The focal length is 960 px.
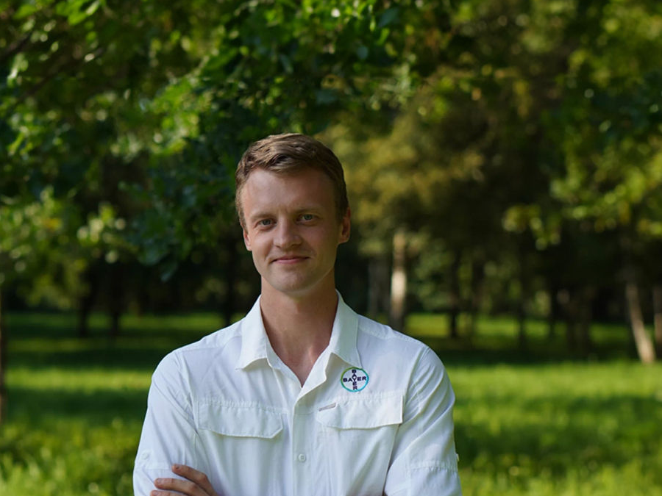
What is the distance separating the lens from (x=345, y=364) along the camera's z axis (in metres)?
2.82

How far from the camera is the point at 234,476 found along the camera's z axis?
2830mm

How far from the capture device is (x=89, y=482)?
8129 mm

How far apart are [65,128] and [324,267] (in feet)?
10.4

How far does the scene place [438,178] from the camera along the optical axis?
27253 mm

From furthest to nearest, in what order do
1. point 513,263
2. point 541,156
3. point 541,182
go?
point 513,263 → point 541,182 → point 541,156

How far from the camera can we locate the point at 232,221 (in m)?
4.69

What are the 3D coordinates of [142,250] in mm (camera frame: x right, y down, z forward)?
(-968, 11, 4915)

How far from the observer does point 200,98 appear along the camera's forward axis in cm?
471

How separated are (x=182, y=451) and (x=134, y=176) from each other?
80.1 ft

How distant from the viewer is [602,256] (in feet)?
106

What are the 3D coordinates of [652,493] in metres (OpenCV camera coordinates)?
(2.76, 2.11, 8.29)

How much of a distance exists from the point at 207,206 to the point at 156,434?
194 cm

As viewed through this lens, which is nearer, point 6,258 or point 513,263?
point 6,258

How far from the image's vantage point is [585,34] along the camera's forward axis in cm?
801

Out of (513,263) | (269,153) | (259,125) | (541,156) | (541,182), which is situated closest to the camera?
(269,153)

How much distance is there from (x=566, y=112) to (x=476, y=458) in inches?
166

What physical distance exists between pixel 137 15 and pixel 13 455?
19.8ft

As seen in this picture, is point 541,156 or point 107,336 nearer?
point 541,156

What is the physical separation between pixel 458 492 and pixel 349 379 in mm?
459

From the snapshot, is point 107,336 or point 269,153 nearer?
point 269,153

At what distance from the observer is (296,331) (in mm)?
2851

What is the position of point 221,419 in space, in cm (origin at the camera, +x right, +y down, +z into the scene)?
(-32, 50, 281)
